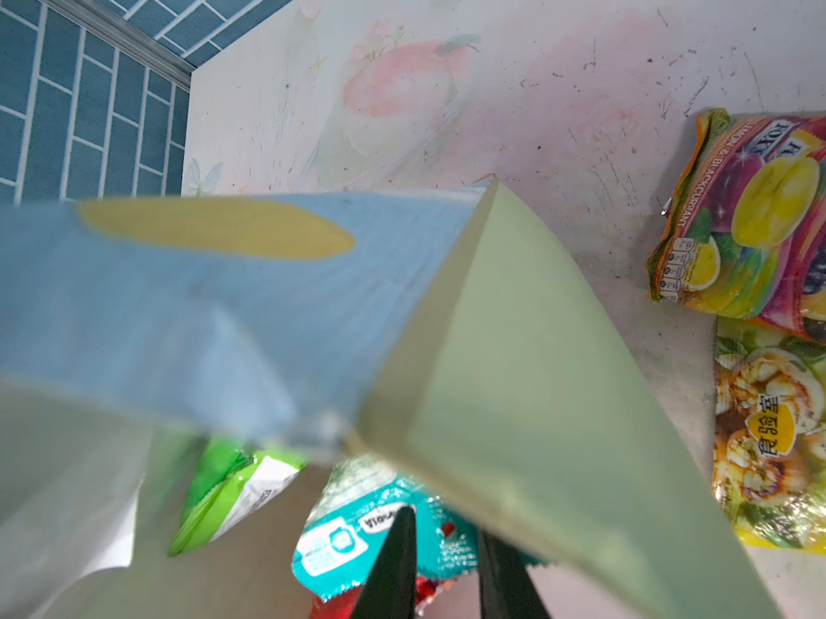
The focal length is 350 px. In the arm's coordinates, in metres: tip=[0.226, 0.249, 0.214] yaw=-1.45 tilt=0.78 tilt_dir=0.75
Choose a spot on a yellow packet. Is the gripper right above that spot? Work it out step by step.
Yellow packet: pixel (821, 454)
Spot straight below the gripper: (571, 427)
Error right in the image ≈ 0.127 m
Error up in the image ≈ 0.001 m
Image right, in the arm's axes = (cos(yaw), sin(yaw)) = (cos(-1.45), sin(-1.45)) = (0.121, -0.993)
Image up, in the arm's axes = (-sin(yaw), cos(yaw)) = (0.993, 0.121)
Move = error right × image right + error up × image up = 0.127 × (0.121, -0.993) + 0.001 × (0.993, 0.121) = (0.016, -0.126) m
Target = tip + move = (0.226, 0.249) + (0.016, -0.126) = (0.242, 0.123) m
Length of the move = √(0.016² + (-0.126)²) = 0.127 m
Lined up (within 0.02 m)? 0.127 ≥ 0.02, so no
